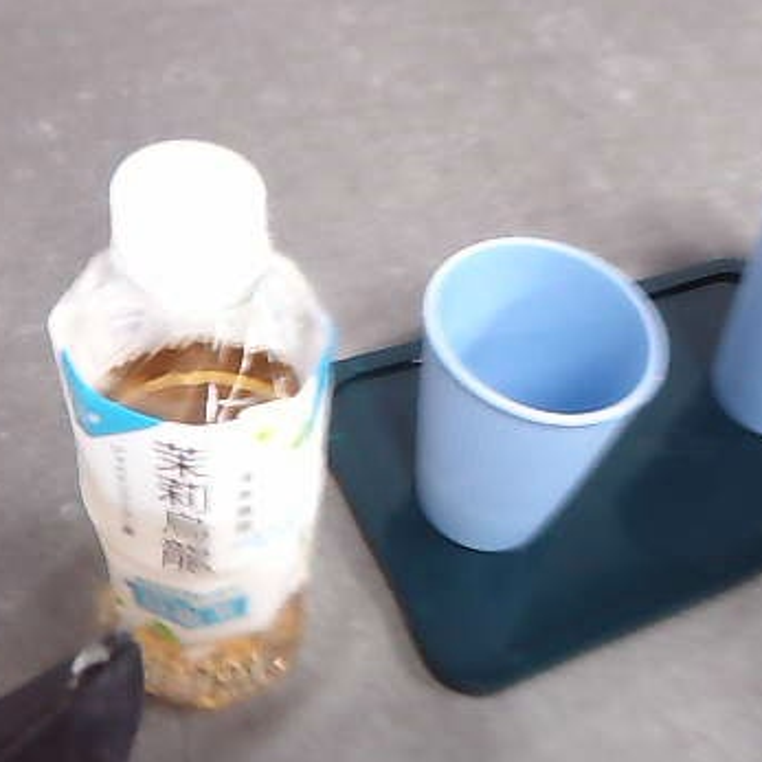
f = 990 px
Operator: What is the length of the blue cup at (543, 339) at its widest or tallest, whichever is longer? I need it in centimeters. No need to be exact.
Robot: About 12 cm.
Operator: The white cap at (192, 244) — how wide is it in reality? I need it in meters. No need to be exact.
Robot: I'd say 0.03 m.
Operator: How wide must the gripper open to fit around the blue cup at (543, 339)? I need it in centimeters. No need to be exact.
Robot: Looks like 8 cm.
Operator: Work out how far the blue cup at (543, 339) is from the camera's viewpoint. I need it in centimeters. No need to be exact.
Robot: Somewhere near 39 cm.
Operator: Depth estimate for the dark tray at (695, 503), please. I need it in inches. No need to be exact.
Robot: About 18 in from the camera.
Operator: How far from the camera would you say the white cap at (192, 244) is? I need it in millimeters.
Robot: Its depth is about 202 mm.
